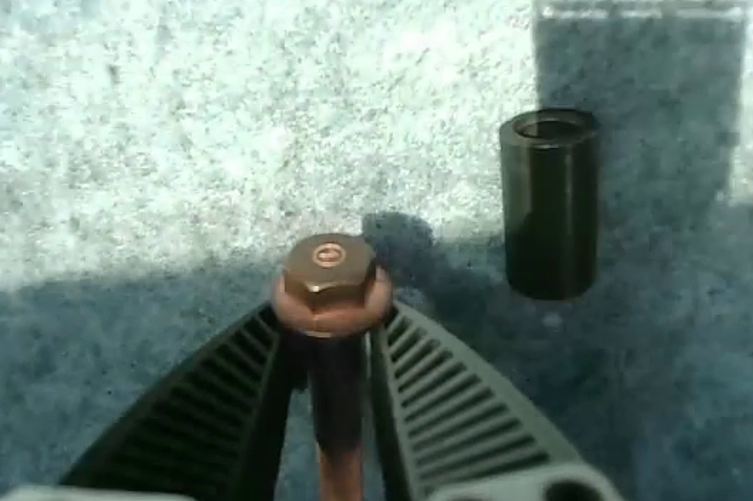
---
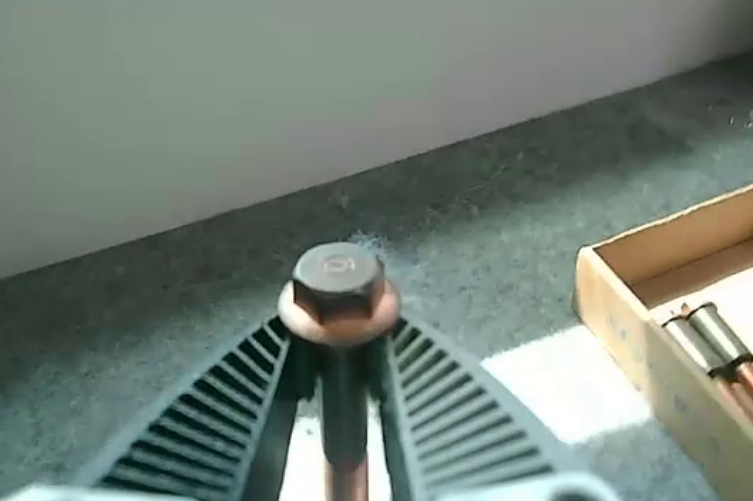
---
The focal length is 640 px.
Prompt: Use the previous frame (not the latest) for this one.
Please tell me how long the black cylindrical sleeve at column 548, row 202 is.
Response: 1.4 in

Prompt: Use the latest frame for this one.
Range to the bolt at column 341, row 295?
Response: 4.4 in

